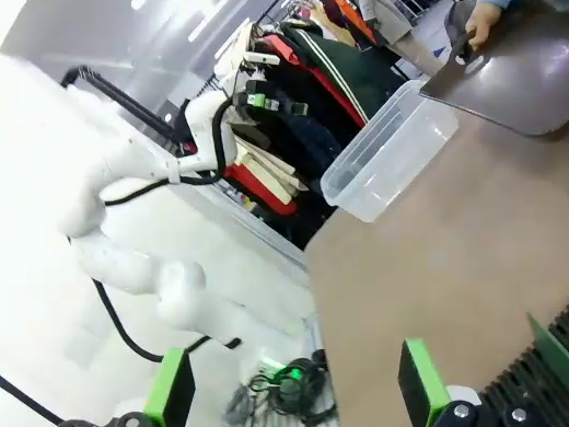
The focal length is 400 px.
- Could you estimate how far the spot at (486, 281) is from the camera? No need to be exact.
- 17 inches
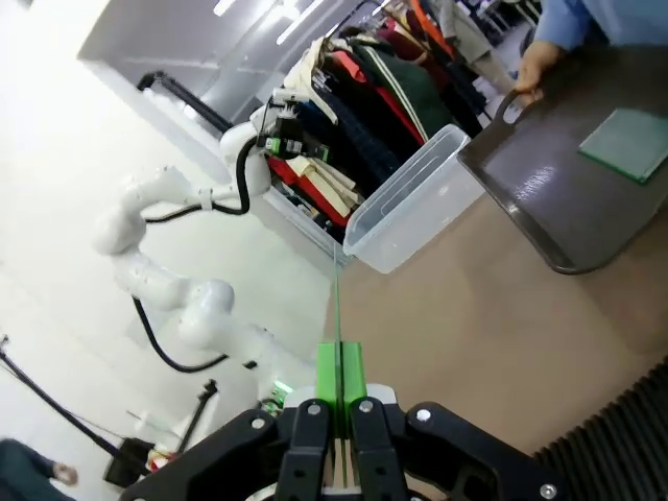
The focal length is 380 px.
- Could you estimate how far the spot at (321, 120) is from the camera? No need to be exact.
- 72 inches
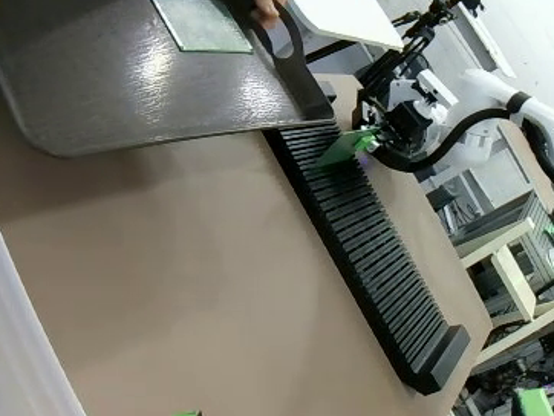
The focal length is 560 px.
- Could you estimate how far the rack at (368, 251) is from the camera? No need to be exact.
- 31 inches
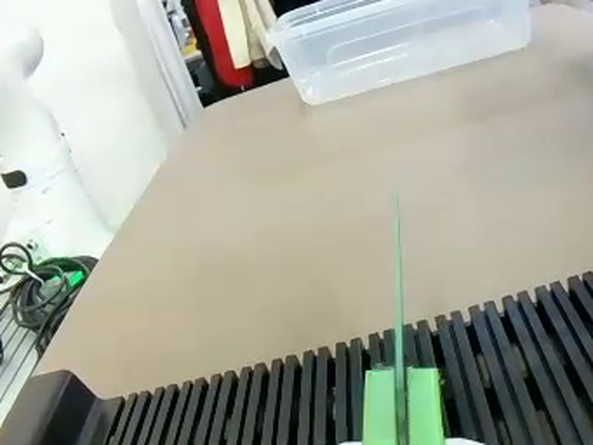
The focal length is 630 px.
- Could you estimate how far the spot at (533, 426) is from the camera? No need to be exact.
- 8 inches
